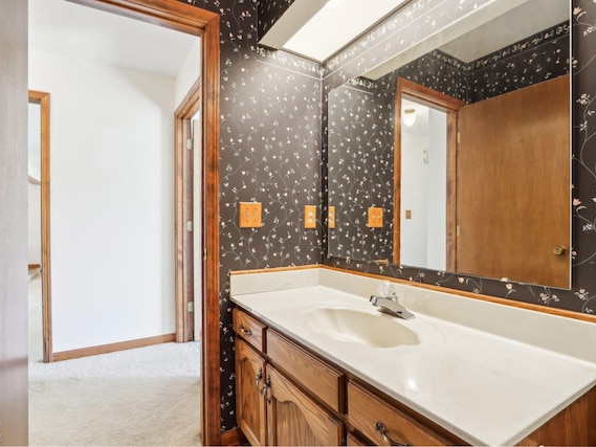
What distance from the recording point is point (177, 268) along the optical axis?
9.38 ft

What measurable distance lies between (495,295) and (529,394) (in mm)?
426

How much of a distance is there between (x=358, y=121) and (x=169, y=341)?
8.35 feet

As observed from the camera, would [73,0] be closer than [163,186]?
Yes

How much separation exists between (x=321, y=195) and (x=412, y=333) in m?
0.94

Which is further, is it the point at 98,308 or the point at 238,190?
the point at 98,308

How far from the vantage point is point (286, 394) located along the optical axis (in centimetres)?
110

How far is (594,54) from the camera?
2.83ft

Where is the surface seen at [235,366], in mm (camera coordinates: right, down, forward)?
(-314, 713, 1544)

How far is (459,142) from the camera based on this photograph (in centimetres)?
121

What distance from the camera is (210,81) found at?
146 centimetres

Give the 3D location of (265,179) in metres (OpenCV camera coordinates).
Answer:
(-0.17, -0.23, 1.63)

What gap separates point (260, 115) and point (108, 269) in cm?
199

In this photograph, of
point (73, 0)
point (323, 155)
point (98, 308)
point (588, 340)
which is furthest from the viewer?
point (98, 308)

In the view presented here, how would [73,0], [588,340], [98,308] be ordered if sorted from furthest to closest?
[98,308]
[73,0]
[588,340]

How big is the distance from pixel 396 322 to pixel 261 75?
133 centimetres

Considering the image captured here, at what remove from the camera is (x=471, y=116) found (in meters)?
1.16

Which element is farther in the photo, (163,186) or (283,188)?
(163,186)

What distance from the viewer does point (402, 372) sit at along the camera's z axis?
752mm

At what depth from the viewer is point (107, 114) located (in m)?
2.58

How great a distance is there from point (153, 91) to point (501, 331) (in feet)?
9.96

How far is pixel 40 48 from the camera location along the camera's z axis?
2.30 m

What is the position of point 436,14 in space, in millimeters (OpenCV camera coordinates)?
(538, -819, 1242)
